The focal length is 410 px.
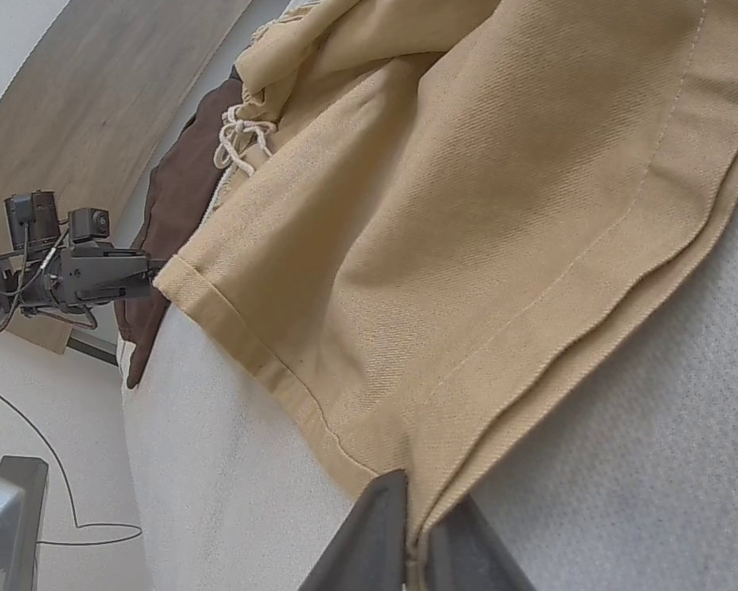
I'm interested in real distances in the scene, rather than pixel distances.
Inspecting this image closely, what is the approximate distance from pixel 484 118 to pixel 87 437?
118.9 centimetres

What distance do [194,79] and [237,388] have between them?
3.206 feet

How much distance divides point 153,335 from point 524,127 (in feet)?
1.64

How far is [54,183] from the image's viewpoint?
0.79 meters

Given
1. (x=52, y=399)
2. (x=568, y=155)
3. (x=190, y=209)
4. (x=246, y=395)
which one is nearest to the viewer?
(x=568, y=155)

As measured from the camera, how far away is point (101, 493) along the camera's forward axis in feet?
3.09

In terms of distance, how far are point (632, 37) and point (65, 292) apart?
1.394ft

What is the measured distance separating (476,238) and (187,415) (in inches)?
9.79

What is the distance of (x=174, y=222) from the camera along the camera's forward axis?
1.539ft

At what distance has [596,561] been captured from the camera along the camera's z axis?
0.06 meters

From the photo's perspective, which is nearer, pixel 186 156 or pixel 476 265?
pixel 476 265

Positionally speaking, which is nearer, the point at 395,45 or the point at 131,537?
the point at 395,45

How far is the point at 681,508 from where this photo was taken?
5.3 cm

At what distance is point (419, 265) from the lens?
4.44 inches

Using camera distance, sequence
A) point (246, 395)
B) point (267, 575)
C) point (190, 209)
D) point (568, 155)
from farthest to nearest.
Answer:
point (190, 209) > point (246, 395) > point (267, 575) > point (568, 155)

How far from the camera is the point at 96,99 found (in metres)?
0.81

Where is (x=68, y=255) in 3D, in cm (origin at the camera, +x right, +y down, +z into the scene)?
(-26.6, -3.0, 32.4)

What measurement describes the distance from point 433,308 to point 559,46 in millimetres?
74

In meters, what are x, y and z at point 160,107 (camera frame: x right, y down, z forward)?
(-0.510, -0.439, 0.884)

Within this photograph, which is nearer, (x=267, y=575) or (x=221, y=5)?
(x=267, y=575)

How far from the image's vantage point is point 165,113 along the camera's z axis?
893mm

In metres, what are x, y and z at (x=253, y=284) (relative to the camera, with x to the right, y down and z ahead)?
(-0.042, -0.004, 0.149)

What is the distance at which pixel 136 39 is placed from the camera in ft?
2.73
